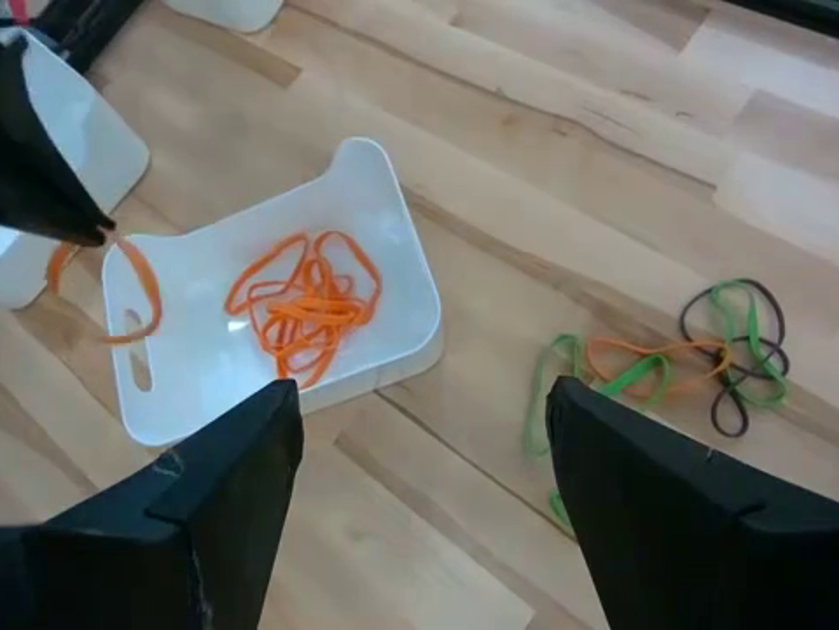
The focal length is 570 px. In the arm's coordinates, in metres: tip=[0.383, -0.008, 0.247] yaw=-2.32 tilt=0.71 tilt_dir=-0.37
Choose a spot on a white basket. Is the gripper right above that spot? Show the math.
White basket: at (210, 364)
Spot straight below the gripper: (526, 463)
Error right in the picture: about -0.216 m
Error up in the picture: about 0.069 m
Picture right, in the arm's axes = (cos(yaw), sin(yaw)) = (cos(-2.32), sin(-2.32)) = (-0.681, -0.732)
Picture up, in the arm's axes = (-sin(yaw), cos(yaw)) = (0.732, -0.681)
Move = error right * picture right + error up * picture up = -0.216 * (-0.681, -0.732) + 0.069 * (0.732, -0.681) = (0.198, 0.111) m
Goal = tip + move = (0.383, -0.008) + (0.198, 0.111) = (0.581, 0.103) m
Distance to move = sqrt(0.198^2 + 0.111^2) = 0.227 m
Lined up (within 0.02 m)? 0.227 >= 0.02, so no
